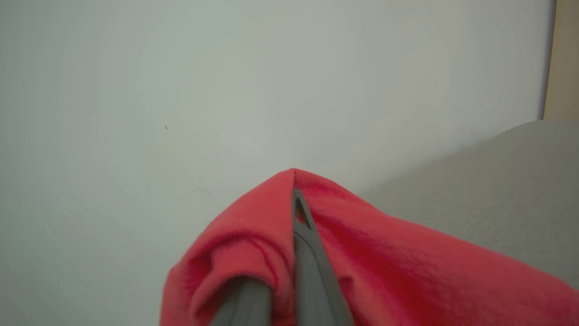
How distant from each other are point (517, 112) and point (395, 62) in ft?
2.146

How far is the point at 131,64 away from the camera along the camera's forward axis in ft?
1.353

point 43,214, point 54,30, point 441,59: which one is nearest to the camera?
point 54,30

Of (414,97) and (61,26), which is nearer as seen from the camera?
(61,26)

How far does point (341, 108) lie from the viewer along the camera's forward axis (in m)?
0.563

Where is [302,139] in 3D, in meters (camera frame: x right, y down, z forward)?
(0.042, -0.106, 0.558)

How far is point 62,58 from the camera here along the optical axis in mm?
376

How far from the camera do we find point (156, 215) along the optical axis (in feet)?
1.653

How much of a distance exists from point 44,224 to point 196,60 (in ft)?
1.527

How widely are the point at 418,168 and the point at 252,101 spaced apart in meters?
0.562

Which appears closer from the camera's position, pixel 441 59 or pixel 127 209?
pixel 127 209

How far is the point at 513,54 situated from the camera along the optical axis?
27.33 inches

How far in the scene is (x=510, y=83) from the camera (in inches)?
28.74

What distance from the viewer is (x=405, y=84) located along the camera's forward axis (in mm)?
594

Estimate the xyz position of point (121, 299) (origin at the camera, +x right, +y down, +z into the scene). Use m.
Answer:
(-0.410, 0.297, 0.533)

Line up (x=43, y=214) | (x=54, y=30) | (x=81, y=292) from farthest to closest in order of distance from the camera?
(x=81, y=292), (x=43, y=214), (x=54, y=30)

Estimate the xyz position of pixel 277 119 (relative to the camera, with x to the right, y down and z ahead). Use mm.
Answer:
(-19, -146, 525)

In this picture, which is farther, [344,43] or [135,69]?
[344,43]

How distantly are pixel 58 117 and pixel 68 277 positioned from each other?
0.357m

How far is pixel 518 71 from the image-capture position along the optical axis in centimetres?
73.1

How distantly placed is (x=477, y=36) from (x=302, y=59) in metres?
0.576

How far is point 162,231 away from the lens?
518 mm

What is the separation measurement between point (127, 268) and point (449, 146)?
3.296 feet
